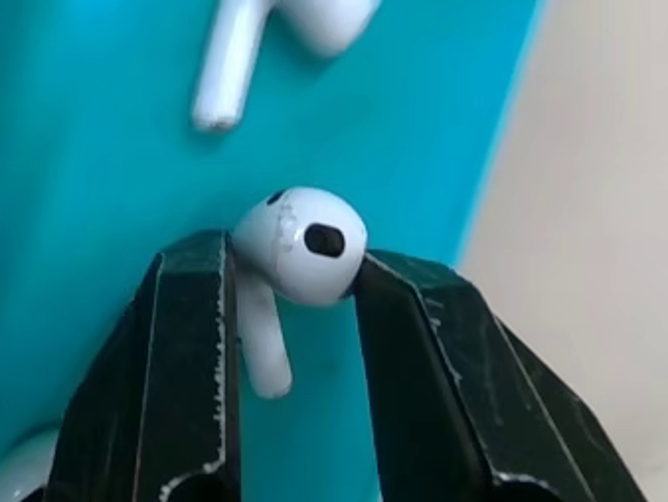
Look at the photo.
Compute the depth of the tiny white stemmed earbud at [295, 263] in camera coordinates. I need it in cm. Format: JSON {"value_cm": 9.3}
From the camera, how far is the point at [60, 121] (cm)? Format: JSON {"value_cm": 9.2}
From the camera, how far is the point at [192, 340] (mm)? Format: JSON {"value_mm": 70}
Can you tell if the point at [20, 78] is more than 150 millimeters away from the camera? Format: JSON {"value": false}
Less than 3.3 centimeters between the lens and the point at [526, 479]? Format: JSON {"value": false}
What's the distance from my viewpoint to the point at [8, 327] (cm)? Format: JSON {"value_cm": 9.6}
